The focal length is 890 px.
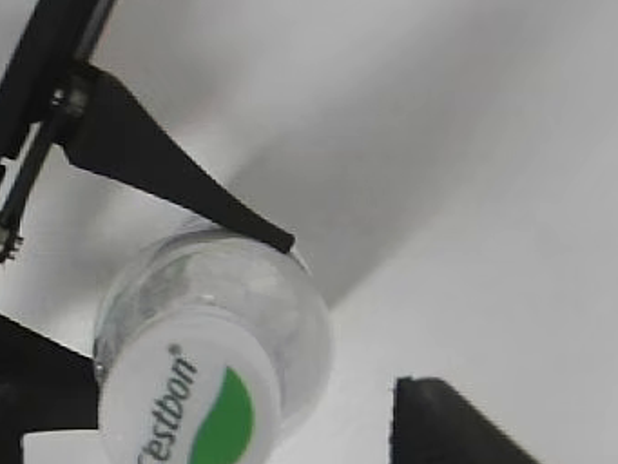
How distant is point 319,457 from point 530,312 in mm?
91

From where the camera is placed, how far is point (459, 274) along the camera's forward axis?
32.4 cm

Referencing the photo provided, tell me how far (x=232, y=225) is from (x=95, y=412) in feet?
0.203

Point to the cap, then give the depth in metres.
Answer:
(189, 414), 0.148 metres

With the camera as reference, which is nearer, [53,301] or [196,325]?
[196,325]

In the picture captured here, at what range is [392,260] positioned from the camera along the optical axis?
32.4 cm

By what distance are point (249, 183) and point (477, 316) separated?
0.310ft

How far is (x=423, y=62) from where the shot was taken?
322mm

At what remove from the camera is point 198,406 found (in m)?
0.148

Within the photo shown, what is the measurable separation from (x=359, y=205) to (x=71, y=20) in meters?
0.143

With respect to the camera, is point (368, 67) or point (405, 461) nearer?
point (405, 461)

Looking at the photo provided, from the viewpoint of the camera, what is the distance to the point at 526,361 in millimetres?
325

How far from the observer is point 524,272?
0.324 metres

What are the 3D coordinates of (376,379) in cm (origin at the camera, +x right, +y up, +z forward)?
(2.4, -5.4, 32.6)

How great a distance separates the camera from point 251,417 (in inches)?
5.90

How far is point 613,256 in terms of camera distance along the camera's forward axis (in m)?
0.323

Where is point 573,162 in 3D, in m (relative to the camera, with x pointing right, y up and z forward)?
(0.091, 0.024, 0.323)

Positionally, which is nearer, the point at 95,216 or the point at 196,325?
the point at 196,325
